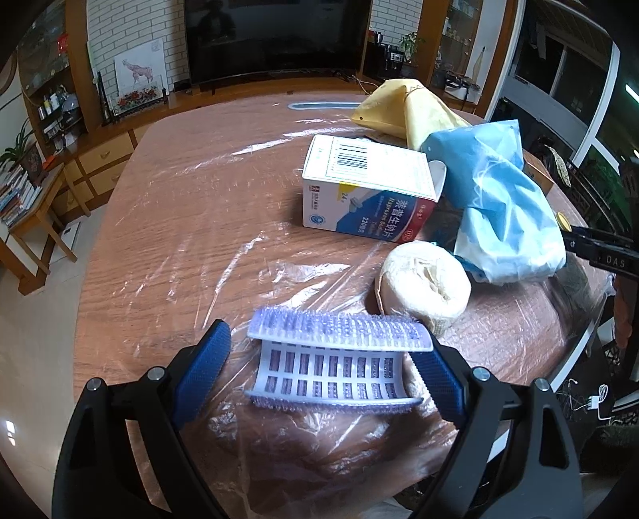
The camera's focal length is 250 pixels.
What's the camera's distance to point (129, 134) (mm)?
about 1023 mm

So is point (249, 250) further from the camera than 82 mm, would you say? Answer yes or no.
yes

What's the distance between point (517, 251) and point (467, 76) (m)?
about 2.804 m

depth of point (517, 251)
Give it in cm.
about 10.7 cm

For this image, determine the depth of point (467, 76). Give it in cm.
about 161.5 cm

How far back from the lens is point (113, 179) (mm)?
about 1178 mm

